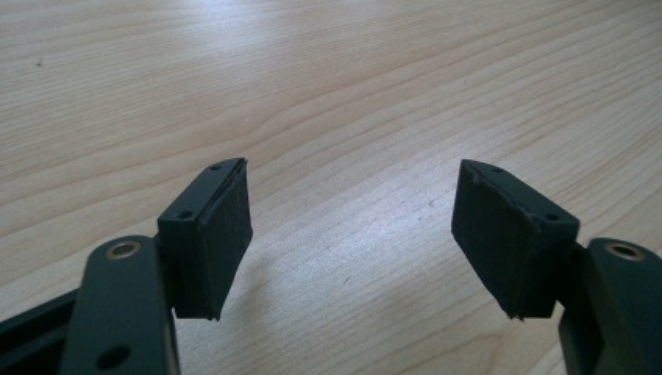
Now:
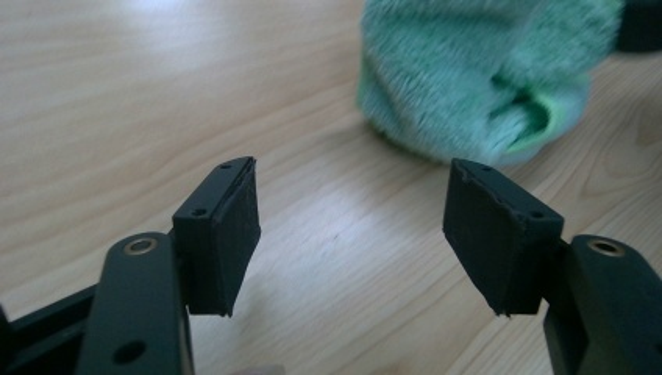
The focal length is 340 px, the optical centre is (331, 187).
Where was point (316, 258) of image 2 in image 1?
[412, 221]
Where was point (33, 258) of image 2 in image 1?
[150, 199]
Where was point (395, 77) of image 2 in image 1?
moved
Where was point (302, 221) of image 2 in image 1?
[397, 184]
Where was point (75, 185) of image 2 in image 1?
[183, 137]
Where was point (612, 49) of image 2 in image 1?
moved
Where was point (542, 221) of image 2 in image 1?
on the gripper
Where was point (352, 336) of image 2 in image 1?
[452, 300]
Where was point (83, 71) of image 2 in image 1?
[186, 37]
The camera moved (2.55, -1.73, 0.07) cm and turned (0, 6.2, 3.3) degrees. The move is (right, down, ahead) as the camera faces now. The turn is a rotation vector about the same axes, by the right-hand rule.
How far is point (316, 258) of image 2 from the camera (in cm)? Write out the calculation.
Same point in image 1: (412, 221)
Lens distortion: small
With the camera's turn undone = (412, 221) rotated by (0, -6.2, -3.3) degrees = (376, 217)
Shift in x = 376 - 316 = 60 px
Pixels from centre = 376 - 331 = 45 px
Depth = (focal length × move right - pixels from centre × move ahead) / shift = (340 × 2.55 - 45 × 0.07) / 60 = (867 - 3.15) / 60 = 863.85 / 60 = 14.4 cm
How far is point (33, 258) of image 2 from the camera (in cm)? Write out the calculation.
Same point in image 1: (150, 199)
Lens distortion: small
With the camera's turn undone = (150, 199) rotated by (0, -6.2, -3.3) degrees = (101, 212)
Shift in x = 101 - 33 = 68 px
Pixels from centre = 101 - 331 = -230 px
Depth = (focal length × move right - pixels from centre × move ahead) / shift = (340 × 2.55 - (-230) × 0.07) / 68 = (867 - (-16.1)) / 68 = 883.1 / 68 = 13.0 cm
